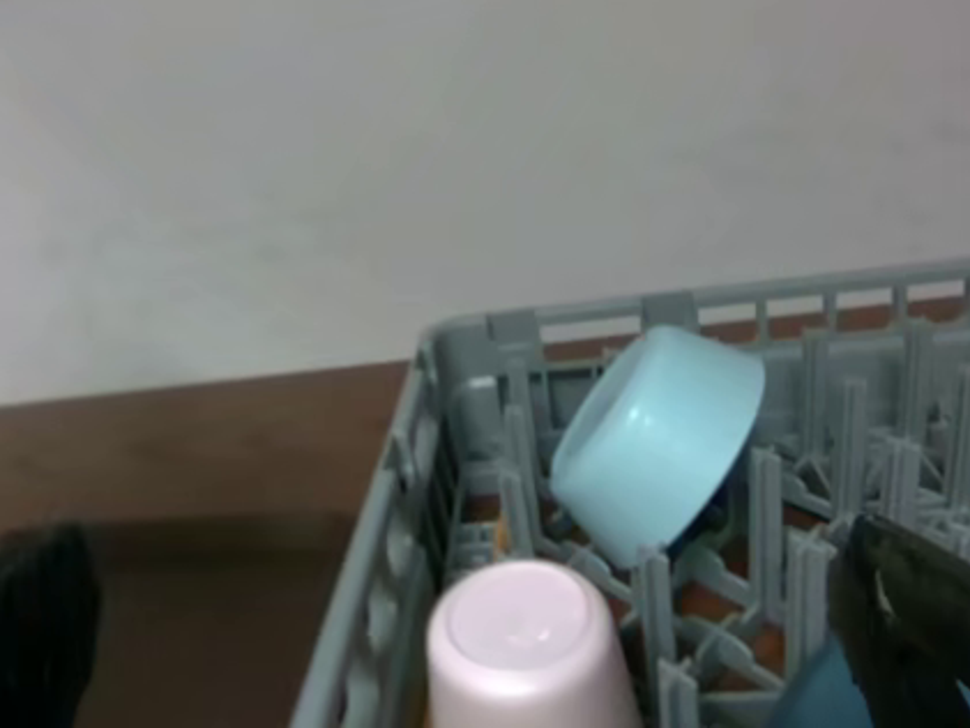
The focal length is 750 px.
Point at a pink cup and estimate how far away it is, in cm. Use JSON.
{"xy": [531, 671], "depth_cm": 20.7}
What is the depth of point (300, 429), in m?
0.579
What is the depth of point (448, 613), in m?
0.233
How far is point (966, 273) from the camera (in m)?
0.420
